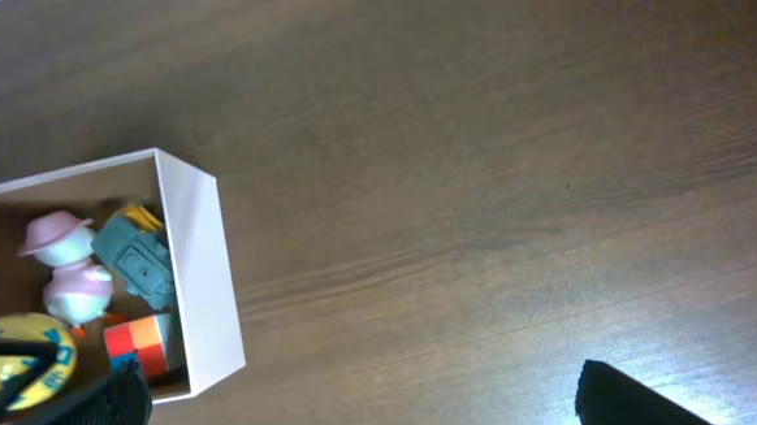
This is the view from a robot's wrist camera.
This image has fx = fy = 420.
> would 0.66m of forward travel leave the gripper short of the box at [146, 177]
no
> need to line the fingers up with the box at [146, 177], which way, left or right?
left
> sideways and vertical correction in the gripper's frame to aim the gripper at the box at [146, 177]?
0.183m left, 0.038m down
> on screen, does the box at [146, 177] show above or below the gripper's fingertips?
above
